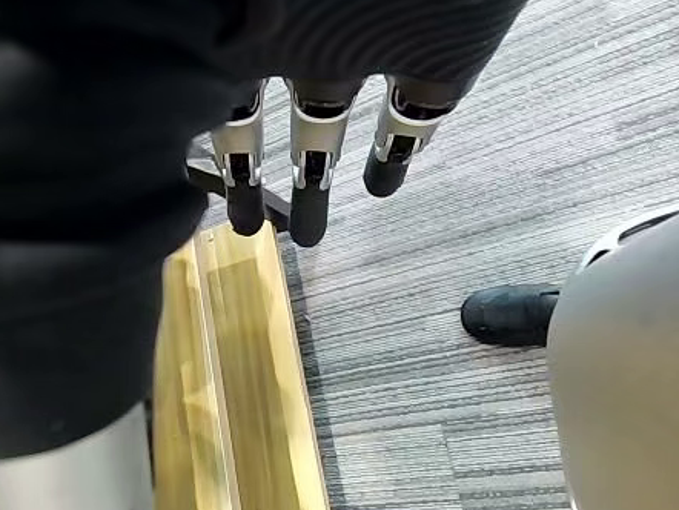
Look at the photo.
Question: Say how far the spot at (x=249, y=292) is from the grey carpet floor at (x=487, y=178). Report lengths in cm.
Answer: Estimated: 30.2 cm.

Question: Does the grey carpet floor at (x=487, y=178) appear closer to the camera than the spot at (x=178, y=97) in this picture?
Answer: no

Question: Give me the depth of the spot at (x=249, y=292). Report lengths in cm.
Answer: 52.7 cm from the camera.

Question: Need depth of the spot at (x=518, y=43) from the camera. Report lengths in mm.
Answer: 574 mm, roughly.

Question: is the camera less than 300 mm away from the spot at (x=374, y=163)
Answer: yes

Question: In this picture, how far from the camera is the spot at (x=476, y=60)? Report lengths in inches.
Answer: 3.3 in, roughly.

